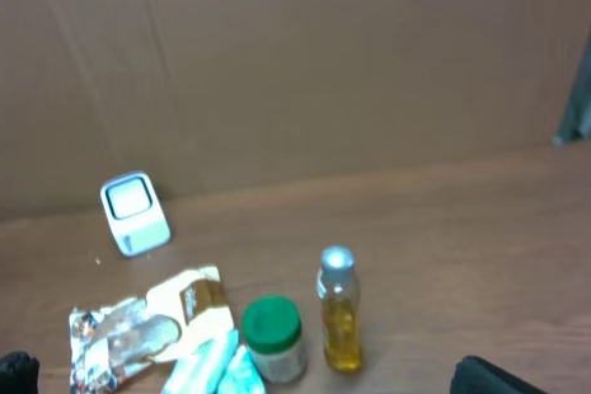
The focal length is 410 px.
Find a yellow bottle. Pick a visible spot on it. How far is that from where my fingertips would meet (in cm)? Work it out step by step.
Where the fingertips would meet: at (254, 376), depth ≈ 9.5 cm
Yellow bottle: at (337, 282), depth ≈ 40.5 cm
Forward = object depth - fingertip depth = 40.5 - 9.5 = 31.0 cm
Right of the fingertips ≈ 8.1 cm
Down from the fingertips ≈ 2.2 cm
Total distance = √(forward² + right² + down²) = √(31.0² + 8.1² + 2.2²) = 32.1 cm
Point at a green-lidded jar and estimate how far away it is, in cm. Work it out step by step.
Location: (272, 322)
Edges: (263, 298), (287, 381)
Apparent size = √((287 - 263)² + (381 - 298)²) = 86 px
Actual size ≈ 10.0 cm
Distance = focal length · actual size / apparent size = 410 · 10.0 / 86 = 47.7 cm
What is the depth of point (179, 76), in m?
0.691
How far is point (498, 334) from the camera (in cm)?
48.2
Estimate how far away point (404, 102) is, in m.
0.705
